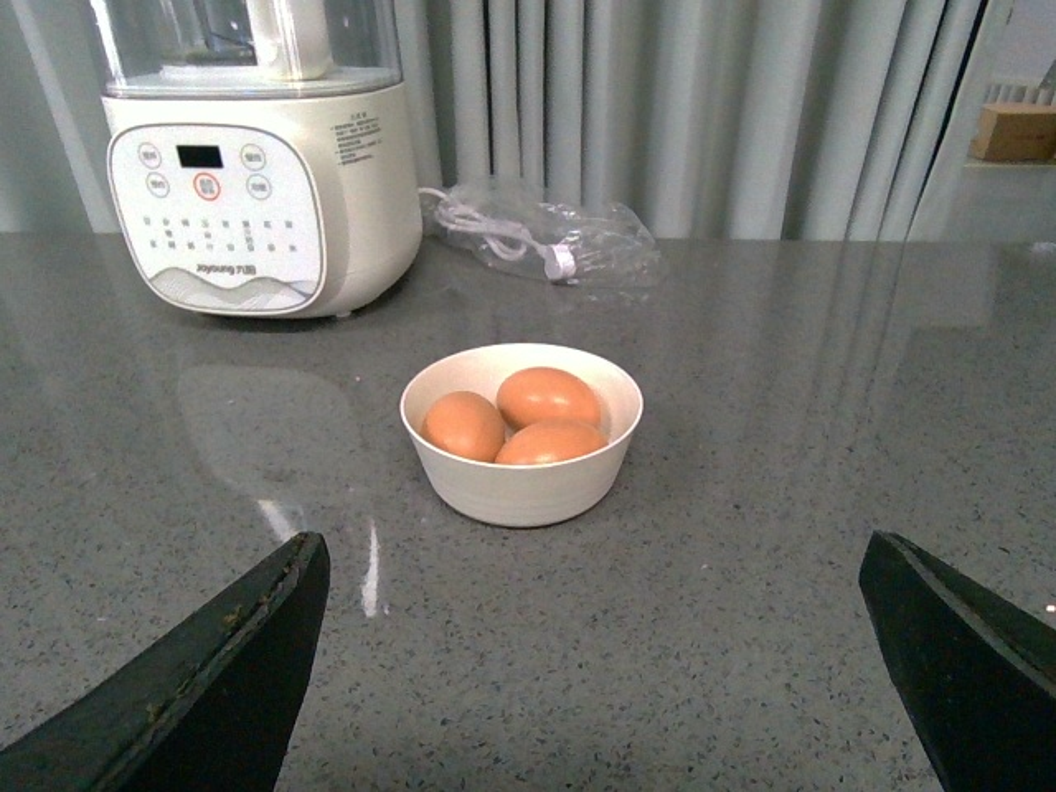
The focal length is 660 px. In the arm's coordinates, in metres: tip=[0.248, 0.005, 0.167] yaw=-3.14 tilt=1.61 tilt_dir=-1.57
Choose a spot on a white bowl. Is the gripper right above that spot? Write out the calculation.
White bowl: at (520, 479)
Going straight down, the gripper lands: below the picture
Offset right in the picture ≈ -0.016 m
Offset up in the picture ≈ 0.157 m
Picture right, in the arm's axes = (cos(yaw), sin(yaw)) = (cos(-3.14), sin(-3.14)) = (-1.000, -0.002)
Picture up, in the arm's axes = (-sin(yaw), cos(yaw)) = (0.002, -1.000)
Move = offset right * picture right + offset up * picture up = -0.016 * (-1.000, -0.002) + 0.157 * (0.002, -1.000) = (0.016, -0.157) m
Target = tip + move = (0.248, 0.005) + (0.016, -0.157) = (0.264, -0.152) m
Length of the move = sqrt(0.016^2 + (-0.157)^2) = 0.158 m
Lined up (within 0.02 m)? 0.158 >= 0.02, so no
